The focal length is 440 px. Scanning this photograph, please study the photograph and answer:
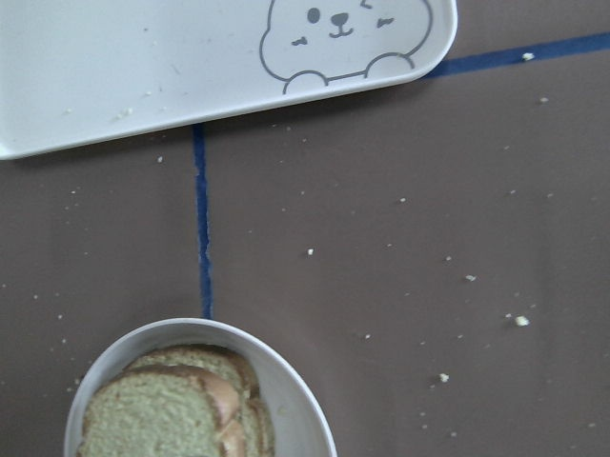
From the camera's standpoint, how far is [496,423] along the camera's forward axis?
0.886 feet

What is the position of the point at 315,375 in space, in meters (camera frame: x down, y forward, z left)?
(0.101, 0.299, -0.006)

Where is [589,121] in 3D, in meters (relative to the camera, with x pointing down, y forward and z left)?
(-0.063, 0.260, -0.168)

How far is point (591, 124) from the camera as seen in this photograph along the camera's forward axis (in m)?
0.260

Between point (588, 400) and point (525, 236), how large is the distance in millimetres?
102

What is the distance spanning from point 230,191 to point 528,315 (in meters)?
0.211

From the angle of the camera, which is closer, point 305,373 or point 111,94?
point 305,373

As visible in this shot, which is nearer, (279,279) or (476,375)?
(476,375)

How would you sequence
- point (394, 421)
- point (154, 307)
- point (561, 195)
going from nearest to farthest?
point (561, 195)
point (394, 421)
point (154, 307)

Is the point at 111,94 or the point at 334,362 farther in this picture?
the point at 111,94

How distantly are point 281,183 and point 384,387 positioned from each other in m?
0.153

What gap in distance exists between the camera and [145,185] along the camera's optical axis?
33.4cm

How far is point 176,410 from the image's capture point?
0.268 meters

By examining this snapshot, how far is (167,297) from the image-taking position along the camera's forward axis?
328 mm

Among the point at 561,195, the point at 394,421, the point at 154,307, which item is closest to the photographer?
the point at 561,195

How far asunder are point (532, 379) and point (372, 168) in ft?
0.534

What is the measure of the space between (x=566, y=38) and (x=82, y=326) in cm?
39.3

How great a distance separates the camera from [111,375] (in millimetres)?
311

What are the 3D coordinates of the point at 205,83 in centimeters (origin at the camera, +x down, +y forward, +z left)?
(-10.5, 32.0, 7.3)

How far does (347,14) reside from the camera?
0.972ft

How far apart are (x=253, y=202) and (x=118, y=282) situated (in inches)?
4.92

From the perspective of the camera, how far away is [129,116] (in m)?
0.335

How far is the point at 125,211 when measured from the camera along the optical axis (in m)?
0.338
